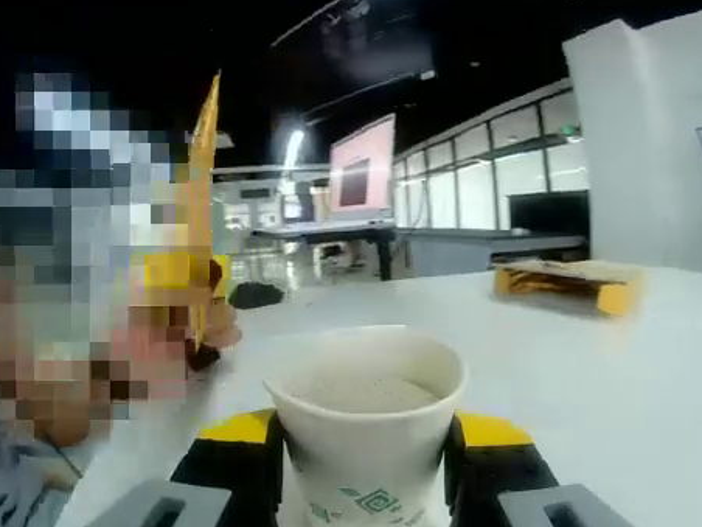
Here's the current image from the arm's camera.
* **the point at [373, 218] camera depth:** 0.74 metres
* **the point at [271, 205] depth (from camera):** 5.17 metres
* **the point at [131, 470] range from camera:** 0.13 metres
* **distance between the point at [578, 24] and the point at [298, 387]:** 3.32 metres
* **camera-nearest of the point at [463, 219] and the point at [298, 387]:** the point at [298, 387]
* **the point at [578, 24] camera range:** 1.74 metres
